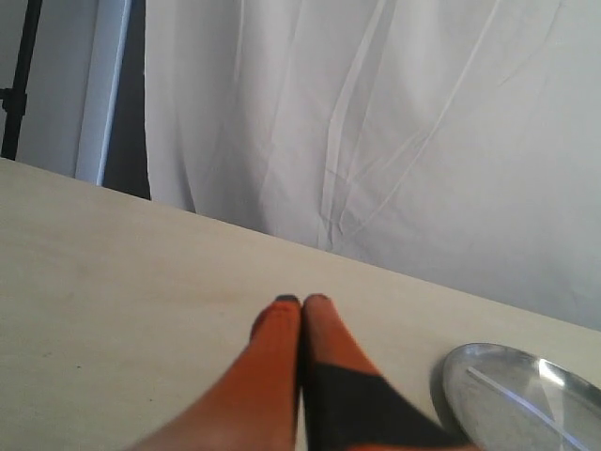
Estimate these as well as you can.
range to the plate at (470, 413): 44.6 cm
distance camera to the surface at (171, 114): 77.1 cm
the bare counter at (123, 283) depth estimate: 47.4 cm
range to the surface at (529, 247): 82.6 cm
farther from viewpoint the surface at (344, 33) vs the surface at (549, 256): the surface at (549, 256)
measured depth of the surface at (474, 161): 77.7 cm
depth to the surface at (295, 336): 9.3 cm
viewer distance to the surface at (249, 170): 80.0 cm
